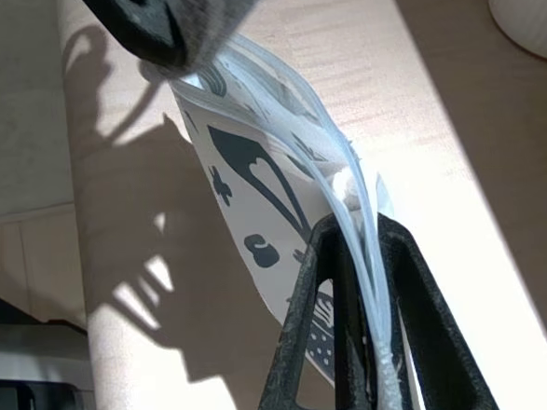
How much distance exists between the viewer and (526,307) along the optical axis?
0.283 metres

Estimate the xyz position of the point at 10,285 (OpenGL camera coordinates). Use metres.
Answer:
(-0.463, -0.143, -1.077)

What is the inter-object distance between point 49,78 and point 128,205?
3.808 ft

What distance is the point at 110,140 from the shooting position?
0.317m

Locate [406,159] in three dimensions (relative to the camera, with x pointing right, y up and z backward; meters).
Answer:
(0.072, 0.024, -0.324)

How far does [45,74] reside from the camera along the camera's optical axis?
4.411ft

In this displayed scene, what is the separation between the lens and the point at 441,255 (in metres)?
0.293

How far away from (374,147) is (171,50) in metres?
0.219

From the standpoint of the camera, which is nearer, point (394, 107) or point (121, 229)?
point (121, 229)

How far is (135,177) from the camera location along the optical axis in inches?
11.98

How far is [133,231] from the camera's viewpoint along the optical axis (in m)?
0.289

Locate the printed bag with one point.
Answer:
(250,184)

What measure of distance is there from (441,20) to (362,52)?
6.4 cm

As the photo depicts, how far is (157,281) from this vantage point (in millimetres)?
275

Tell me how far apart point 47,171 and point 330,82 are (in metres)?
0.984

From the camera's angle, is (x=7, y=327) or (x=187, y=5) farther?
(x=7, y=327)

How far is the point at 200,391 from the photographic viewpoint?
0.249 meters

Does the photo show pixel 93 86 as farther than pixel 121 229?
Yes
